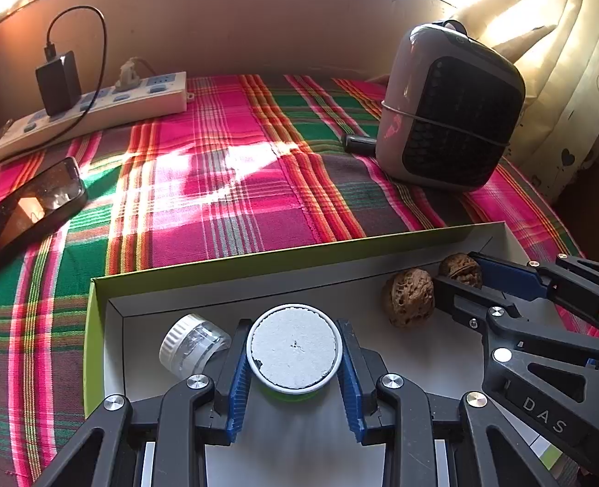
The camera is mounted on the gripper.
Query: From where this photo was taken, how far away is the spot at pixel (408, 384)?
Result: 7.3 centimetres
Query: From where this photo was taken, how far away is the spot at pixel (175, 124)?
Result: 23.7 centimetres
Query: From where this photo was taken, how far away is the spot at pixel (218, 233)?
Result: 16.1 centimetres
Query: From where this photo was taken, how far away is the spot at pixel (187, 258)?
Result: 14.7 centimetres
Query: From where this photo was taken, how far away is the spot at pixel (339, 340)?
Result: 9.7 centimetres
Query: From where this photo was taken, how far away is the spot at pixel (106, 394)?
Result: 7.9 centimetres
